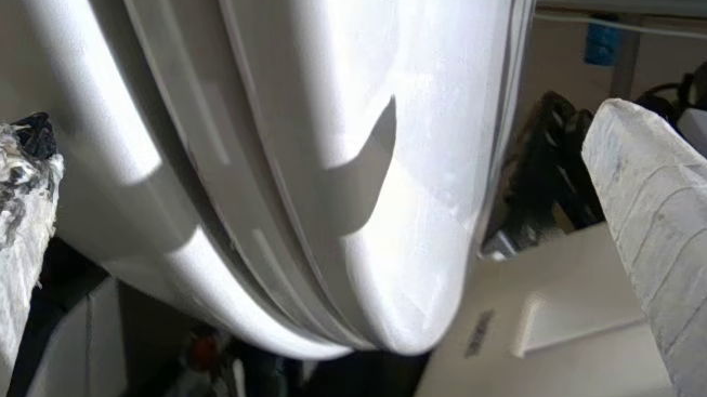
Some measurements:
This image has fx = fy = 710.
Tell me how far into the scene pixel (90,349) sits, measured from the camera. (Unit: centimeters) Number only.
39.9
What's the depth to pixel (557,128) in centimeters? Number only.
71.4
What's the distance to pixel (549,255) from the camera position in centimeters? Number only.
47.9
